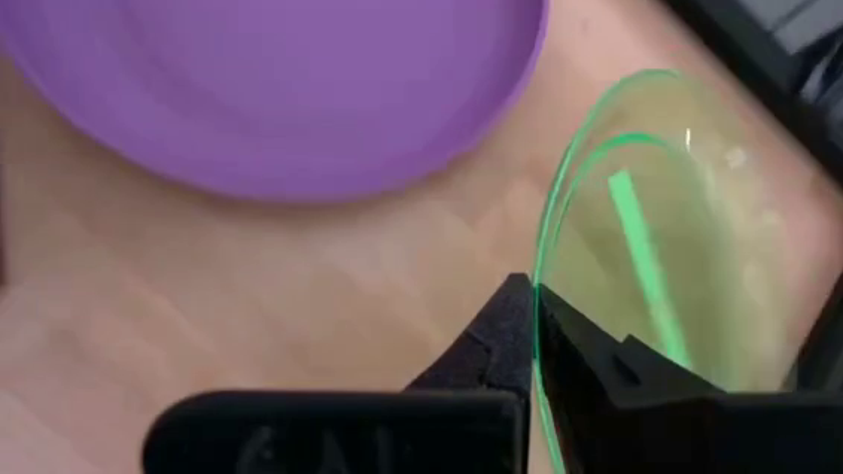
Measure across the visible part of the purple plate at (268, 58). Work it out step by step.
Physical size ≈ 15.9 cm
Opposite edges: (21, 69), (530, 69)
Size in the image = 530 - 21 = 509 px
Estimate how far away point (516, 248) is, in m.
0.188
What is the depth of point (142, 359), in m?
0.149
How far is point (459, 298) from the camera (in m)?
0.178
